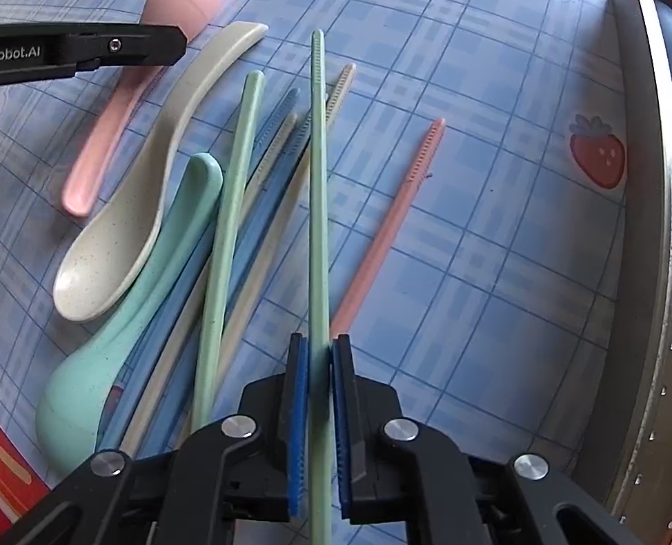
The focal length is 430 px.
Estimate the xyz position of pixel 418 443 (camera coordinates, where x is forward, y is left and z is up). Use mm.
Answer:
(75, -16, -32)

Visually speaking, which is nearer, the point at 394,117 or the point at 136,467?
the point at 136,467

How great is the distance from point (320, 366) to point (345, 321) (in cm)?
2.4

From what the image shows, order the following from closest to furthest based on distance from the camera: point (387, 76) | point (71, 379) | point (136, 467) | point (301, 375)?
point (136, 467) < point (301, 375) < point (71, 379) < point (387, 76)

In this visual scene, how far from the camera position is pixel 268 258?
14.3 cm

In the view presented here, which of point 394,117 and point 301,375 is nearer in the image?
point 301,375

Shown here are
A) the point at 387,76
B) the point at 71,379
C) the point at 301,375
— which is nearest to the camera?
the point at 301,375

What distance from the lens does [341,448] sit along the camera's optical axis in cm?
7.7

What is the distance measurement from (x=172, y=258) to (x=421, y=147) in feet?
0.324

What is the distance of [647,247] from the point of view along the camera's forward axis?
9.9 cm

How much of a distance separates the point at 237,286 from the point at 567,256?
11.4 centimetres

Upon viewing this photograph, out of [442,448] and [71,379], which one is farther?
[71,379]

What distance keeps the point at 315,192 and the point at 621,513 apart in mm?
132

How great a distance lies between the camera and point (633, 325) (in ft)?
0.323

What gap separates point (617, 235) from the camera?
126mm

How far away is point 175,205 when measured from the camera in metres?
0.146

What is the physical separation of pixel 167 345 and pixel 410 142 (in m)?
0.114

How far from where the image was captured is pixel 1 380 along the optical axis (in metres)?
0.159

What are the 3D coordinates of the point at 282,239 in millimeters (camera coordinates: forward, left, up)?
(147, 19, 11)

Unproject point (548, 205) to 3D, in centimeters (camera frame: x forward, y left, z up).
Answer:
(13.3, -7.4, 2.2)

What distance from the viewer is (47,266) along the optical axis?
166mm

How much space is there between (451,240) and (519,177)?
3.4 centimetres

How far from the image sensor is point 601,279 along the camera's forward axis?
0.125m
